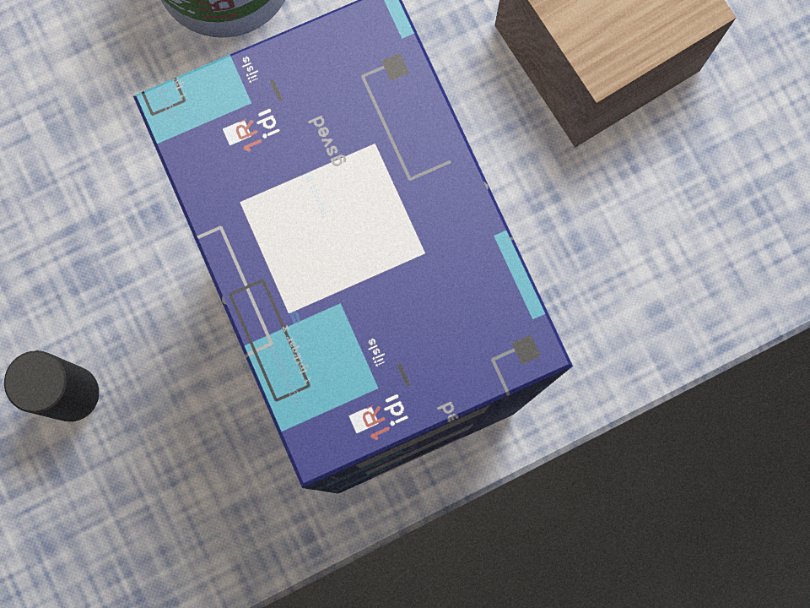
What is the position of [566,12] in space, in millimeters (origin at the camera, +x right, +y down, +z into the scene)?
(49, -89, 405)

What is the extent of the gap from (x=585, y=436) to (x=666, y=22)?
13.5 centimetres

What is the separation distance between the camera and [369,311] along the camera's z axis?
0.283 m

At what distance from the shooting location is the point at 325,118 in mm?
289

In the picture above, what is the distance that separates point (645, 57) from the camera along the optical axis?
1.321 feet

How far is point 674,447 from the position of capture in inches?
45.21

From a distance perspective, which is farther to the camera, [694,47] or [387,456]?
[694,47]

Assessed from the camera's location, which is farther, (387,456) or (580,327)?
(580,327)

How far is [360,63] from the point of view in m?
0.291

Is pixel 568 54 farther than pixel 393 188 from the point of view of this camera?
Yes

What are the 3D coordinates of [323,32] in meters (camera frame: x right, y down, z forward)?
(-0.018, -0.060, 0.292)

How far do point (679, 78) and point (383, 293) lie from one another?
20.3 centimetres

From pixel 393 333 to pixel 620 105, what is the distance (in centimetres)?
17.7

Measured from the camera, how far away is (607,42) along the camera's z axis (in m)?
0.403

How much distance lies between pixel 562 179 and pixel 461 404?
0.608ft

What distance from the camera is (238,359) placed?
44.0 centimetres

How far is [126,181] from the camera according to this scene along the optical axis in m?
0.449
